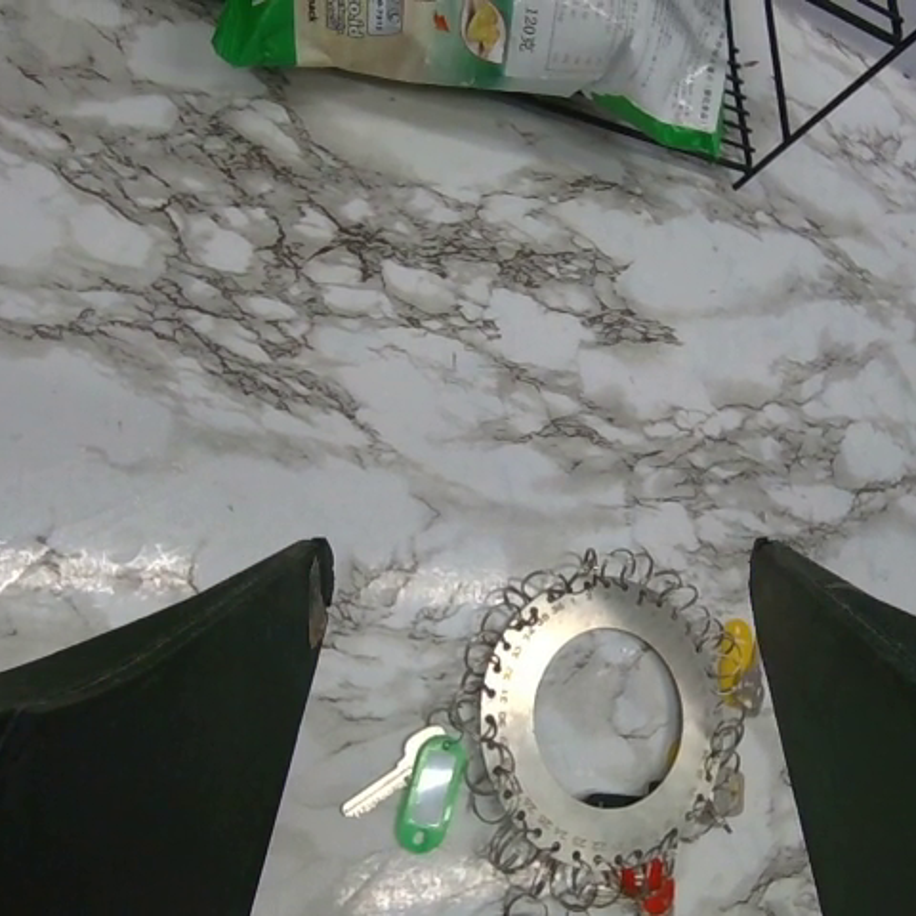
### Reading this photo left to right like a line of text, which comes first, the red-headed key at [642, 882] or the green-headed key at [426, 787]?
The green-headed key.

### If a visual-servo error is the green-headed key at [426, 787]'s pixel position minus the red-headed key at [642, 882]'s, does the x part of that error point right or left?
Left.

